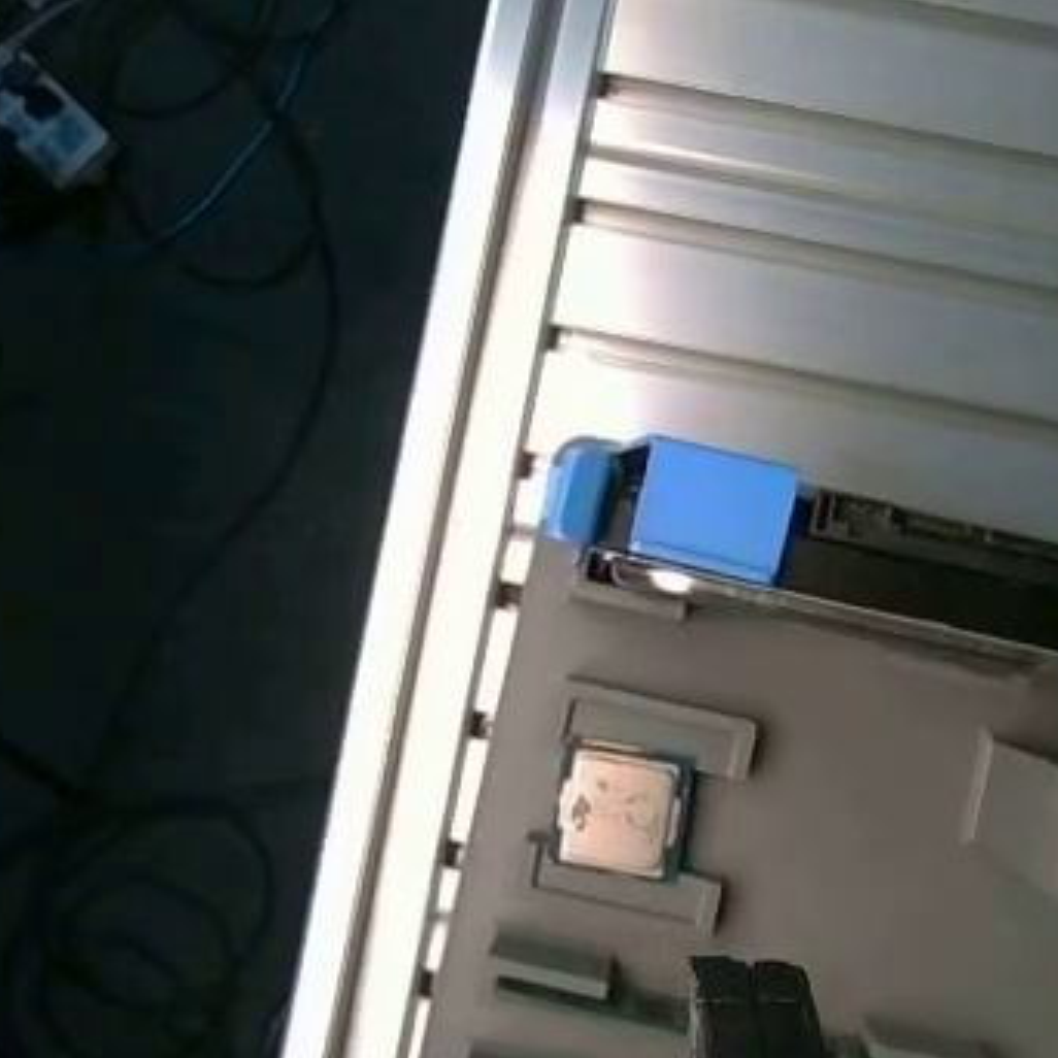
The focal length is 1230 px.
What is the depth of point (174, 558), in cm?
121.7
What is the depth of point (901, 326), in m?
0.372
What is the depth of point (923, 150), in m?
0.373
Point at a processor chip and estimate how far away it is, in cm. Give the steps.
Position in the image: (623, 802)
Edges: (558, 801), (679, 823)
Size in the image = sqrt((679 - 558)^2 + (823 - 801)^2) = 123 px
True size ≈ 3.5 cm
Depth = focal length * true size / size in the image = 1230 * 3.5 / 123 = 35.0 cm
